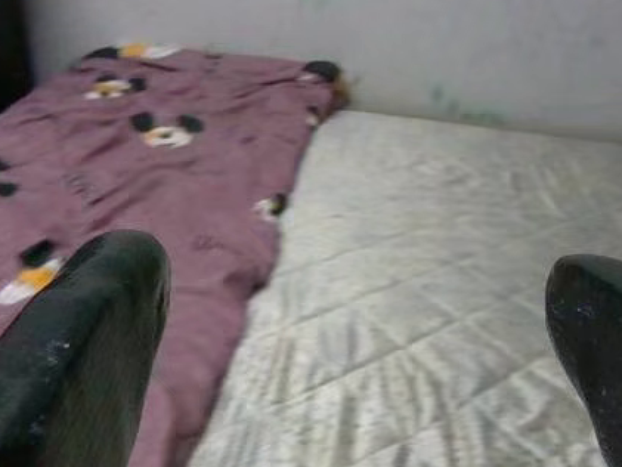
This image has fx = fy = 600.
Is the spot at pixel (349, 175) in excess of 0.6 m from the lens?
yes
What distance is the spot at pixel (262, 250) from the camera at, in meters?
0.777 m
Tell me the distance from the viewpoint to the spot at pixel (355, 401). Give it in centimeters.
59.7 cm
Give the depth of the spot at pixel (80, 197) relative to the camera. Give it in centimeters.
86.5 cm
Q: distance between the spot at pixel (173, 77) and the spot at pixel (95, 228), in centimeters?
51.0 cm
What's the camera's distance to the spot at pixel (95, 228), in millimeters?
805 mm
